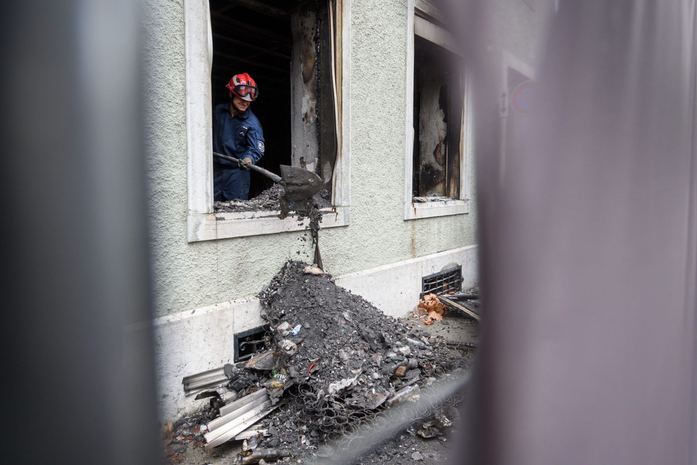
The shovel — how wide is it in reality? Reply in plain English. Something like 0.28 m.
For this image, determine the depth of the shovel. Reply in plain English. 3.71 m.
